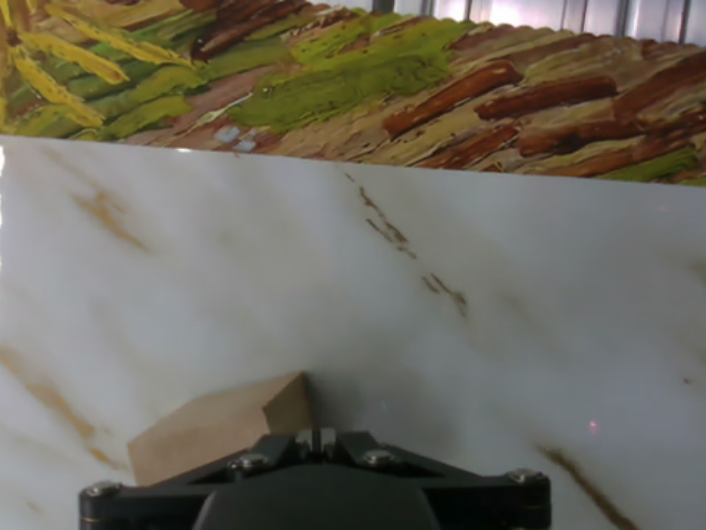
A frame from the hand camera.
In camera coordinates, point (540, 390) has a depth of 0.290 meters.
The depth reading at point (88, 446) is 0.324 meters.
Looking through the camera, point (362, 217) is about 0.297 meters away.
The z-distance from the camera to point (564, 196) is 0.283 meters.
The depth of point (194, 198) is 0.308 meters.
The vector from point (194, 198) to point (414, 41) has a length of 0.121 meters.
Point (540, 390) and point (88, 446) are 0.216 meters apart.
